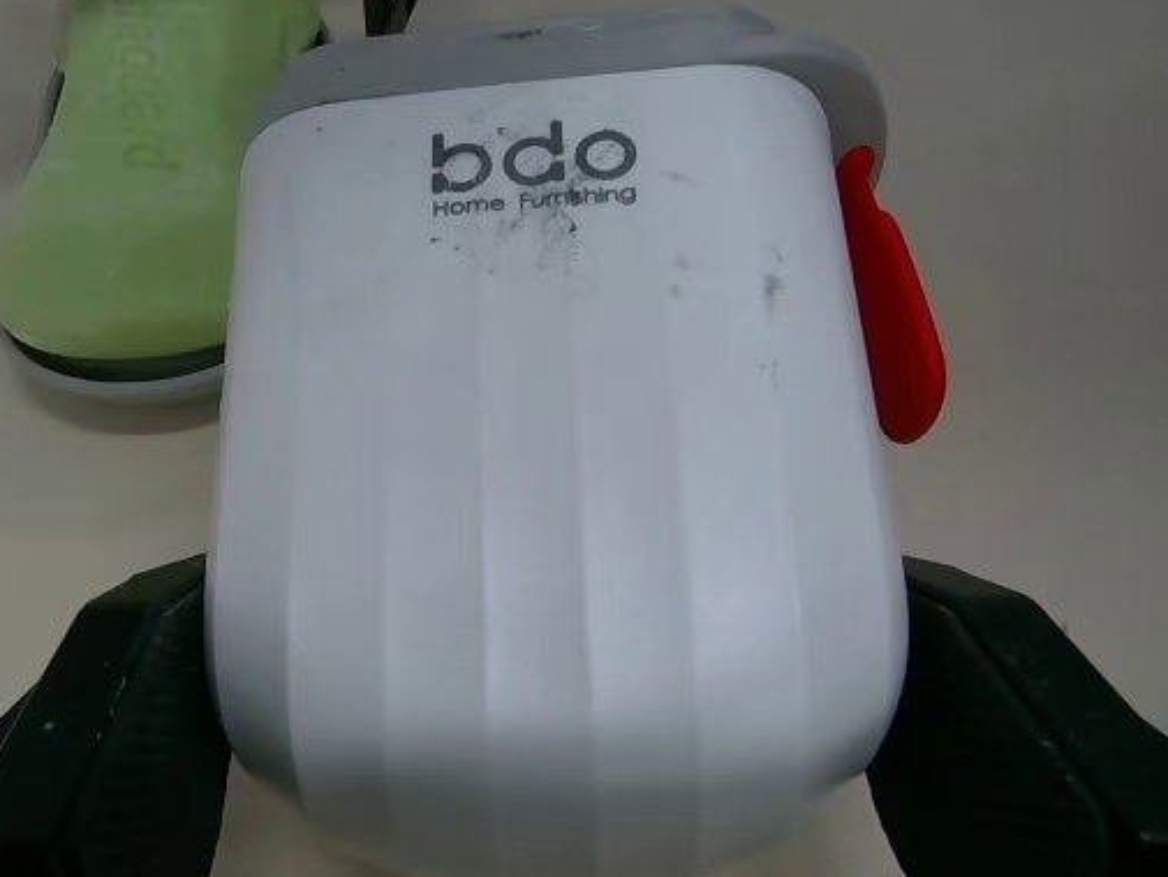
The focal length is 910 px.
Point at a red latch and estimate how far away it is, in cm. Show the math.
Location: (893, 322)
Edge pixels: (869, 147), (920, 437)
Apparent span = sqrt((920 - 869)^2 + (437 - 147)^2) = 294 px
Physical span ≈ 3.1 cm
Depth = focal length * physical span / apparent span = 910 * 3.1 / 294 = 9.6 cm
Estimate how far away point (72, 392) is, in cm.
14.1
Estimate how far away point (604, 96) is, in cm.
8.4
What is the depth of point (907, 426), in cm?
9.5
